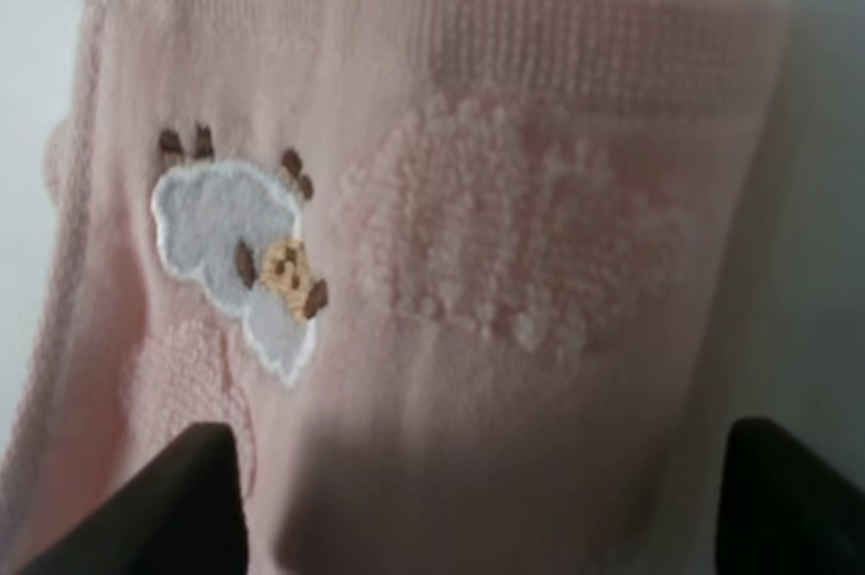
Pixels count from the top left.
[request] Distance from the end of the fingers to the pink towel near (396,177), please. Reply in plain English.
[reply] The gap from the gripper tips to the pink towel near (396,177) is around 0.038 m.
